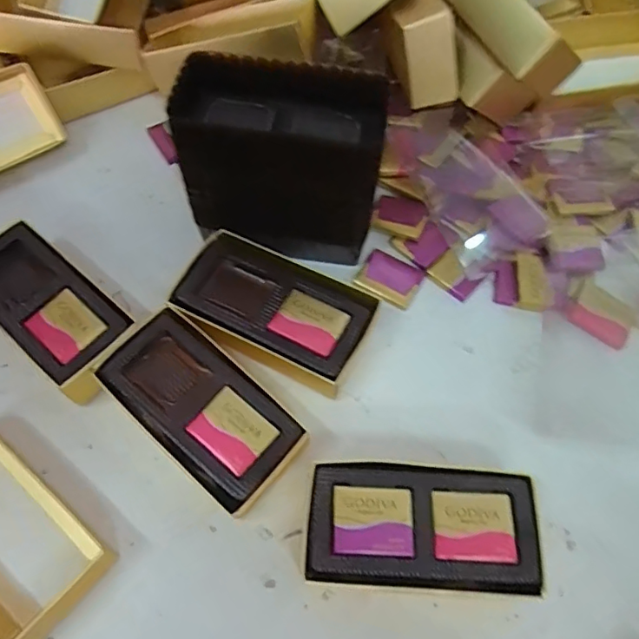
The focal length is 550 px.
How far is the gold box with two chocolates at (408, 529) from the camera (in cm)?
28.2
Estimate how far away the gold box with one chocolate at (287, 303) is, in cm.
33.7
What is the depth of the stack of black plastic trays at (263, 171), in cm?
33.6
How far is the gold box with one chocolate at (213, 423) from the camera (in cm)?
30.8
